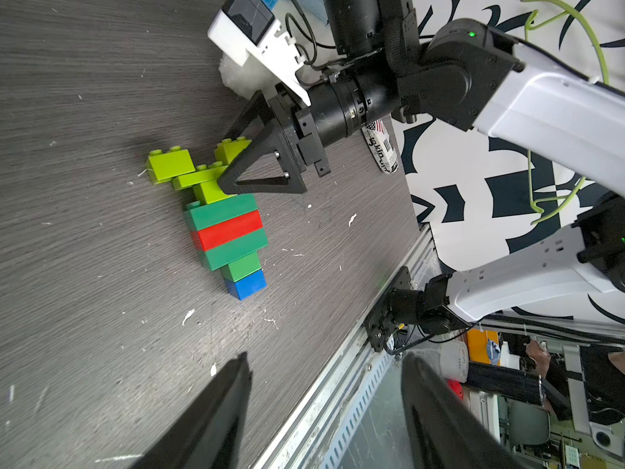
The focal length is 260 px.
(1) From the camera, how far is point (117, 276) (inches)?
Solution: Around 9 in
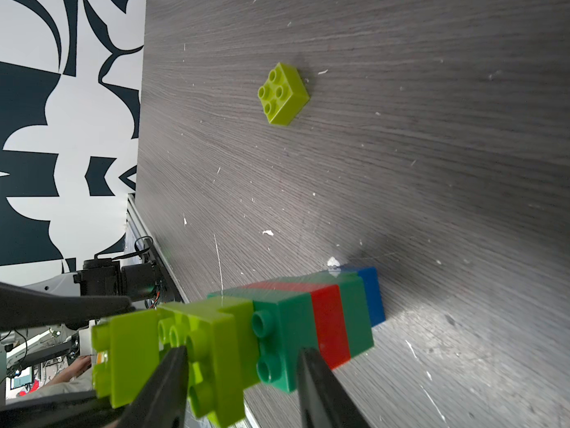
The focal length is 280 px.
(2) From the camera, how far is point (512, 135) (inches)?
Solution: Around 5 in
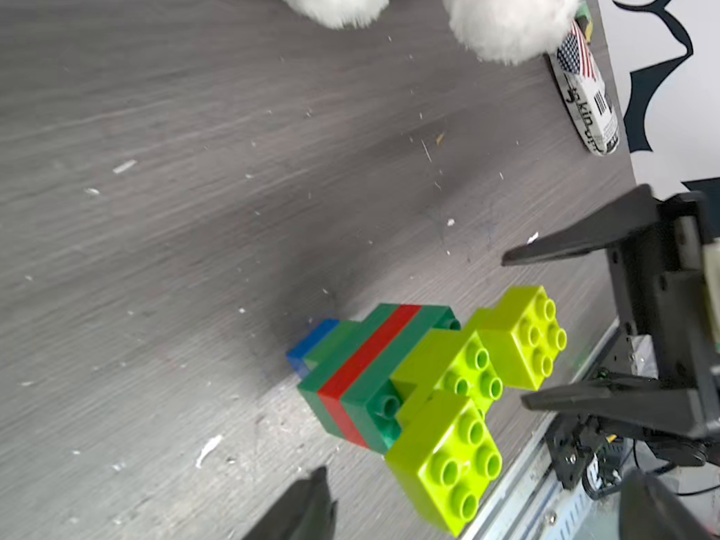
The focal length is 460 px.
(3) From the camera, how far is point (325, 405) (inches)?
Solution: Around 9 in
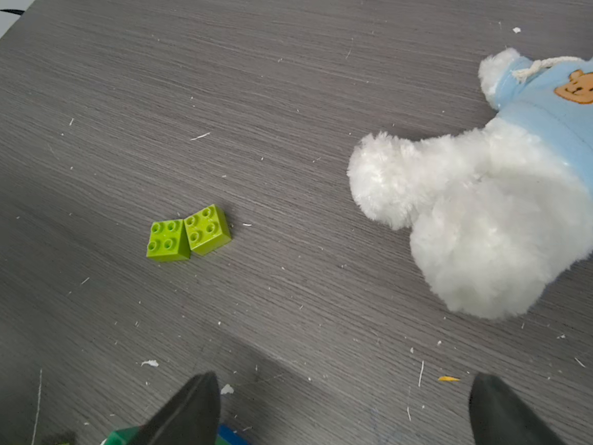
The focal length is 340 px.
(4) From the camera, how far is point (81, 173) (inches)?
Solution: Around 17 in
